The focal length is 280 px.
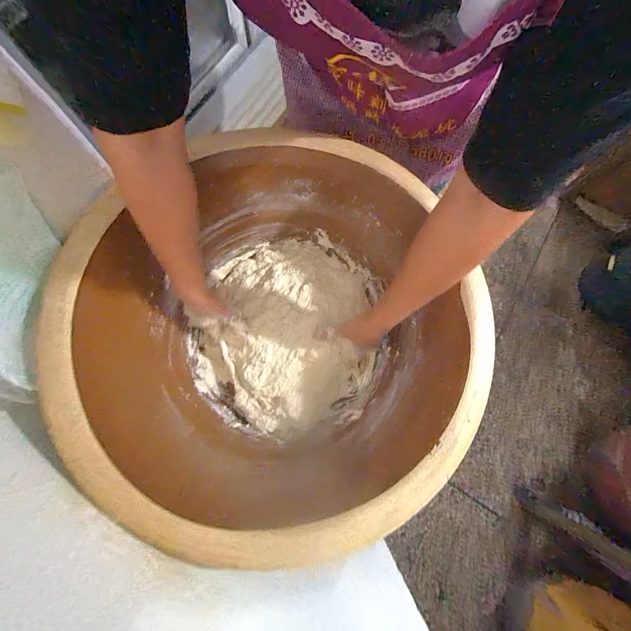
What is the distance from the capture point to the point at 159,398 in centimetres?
42.1

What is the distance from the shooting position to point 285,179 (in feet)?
1.55

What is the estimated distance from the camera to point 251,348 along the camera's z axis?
20.38 inches

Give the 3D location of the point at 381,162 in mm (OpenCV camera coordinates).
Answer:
(99, -228, 425)

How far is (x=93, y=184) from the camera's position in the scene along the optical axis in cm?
36.3

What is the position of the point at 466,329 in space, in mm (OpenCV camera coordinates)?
(199, 19, 377)

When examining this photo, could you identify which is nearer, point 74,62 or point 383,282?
point 74,62

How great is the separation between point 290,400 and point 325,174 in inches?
15.07

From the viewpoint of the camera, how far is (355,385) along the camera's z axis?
0.56m

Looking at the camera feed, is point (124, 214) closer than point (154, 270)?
Yes

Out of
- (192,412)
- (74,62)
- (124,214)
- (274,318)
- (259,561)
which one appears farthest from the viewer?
(274,318)

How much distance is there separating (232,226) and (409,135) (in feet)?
1.10

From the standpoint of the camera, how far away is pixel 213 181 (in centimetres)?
45.1

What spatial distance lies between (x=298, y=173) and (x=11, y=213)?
35.9 centimetres

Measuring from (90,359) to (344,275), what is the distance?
42.0cm

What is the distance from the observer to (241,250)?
57.2 centimetres

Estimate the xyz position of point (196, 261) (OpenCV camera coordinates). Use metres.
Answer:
(-0.167, -0.076, 0.402)

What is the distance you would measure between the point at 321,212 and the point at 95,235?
34.1cm

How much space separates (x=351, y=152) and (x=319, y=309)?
261mm

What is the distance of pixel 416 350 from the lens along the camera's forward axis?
1.458ft

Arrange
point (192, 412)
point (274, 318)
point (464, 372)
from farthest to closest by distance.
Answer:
point (274, 318) → point (192, 412) → point (464, 372)

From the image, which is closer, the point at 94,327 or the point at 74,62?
the point at 74,62

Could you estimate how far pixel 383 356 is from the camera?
0.53 m
